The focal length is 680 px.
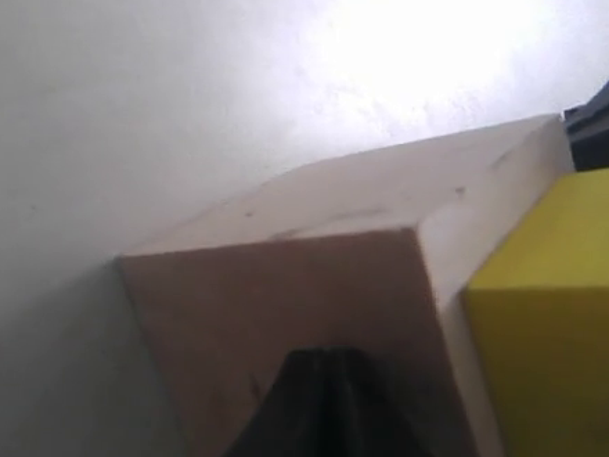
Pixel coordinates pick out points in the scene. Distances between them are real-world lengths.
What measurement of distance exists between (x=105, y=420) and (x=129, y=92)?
0.076 metres

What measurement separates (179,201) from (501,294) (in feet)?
0.302

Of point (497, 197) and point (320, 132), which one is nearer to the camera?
point (497, 197)

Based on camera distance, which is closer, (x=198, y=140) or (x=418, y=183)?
(x=418, y=183)

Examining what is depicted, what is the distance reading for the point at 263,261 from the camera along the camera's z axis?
126 millimetres

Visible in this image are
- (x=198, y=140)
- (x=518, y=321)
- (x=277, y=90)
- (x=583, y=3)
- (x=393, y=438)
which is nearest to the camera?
(x=393, y=438)

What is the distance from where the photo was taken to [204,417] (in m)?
0.159

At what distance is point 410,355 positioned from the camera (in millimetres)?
114

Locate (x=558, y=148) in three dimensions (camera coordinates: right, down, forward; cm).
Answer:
(5.9, -1.9, 15.8)

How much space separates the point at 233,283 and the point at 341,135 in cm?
10.9

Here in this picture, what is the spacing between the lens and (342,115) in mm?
232

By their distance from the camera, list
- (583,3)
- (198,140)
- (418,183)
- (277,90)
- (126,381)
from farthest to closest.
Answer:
1. (583,3)
2. (277,90)
3. (198,140)
4. (126,381)
5. (418,183)

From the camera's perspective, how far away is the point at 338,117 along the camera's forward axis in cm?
23.0

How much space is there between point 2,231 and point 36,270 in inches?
0.42

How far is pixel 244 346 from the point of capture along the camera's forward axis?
0.456 feet

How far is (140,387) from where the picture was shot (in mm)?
160

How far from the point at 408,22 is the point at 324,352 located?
193 millimetres

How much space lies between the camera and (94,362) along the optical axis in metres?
0.152

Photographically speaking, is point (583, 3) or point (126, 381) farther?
point (583, 3)

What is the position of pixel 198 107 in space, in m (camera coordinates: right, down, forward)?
(-0.028, -0.032, 0.182)

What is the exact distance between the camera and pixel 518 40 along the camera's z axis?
36.1 centimetres

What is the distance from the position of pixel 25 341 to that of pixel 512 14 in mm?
307

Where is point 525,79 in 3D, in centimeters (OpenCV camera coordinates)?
(11.9, -8.0, 36.3)
